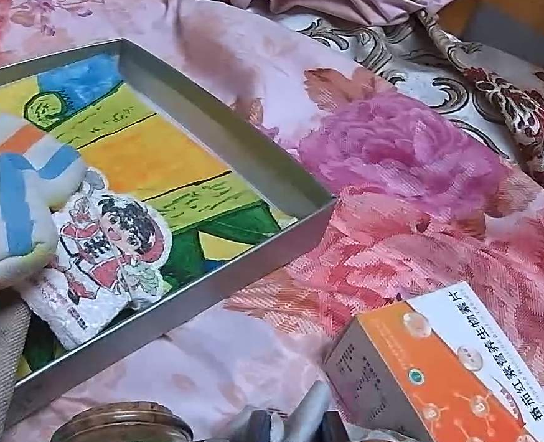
camera to the orange box at (465, 388) distance pls
Answer:
17.7 cm
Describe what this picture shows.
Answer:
A shallow grey tray with a colourful painted inside holds a striped soft item and a white piece with a cartoon figure, next to an orange and white box on floral fabric.
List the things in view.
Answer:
Tray, striped soft item, cartoon-printed white item, box, round brown object, gripper tips, floral fabric
I need the depth offset of the spot at pixel (152, 188) relative to the metal tray at (266, 258), please.
Answer:
4.9 cm
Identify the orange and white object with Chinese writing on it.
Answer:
It is a product box.
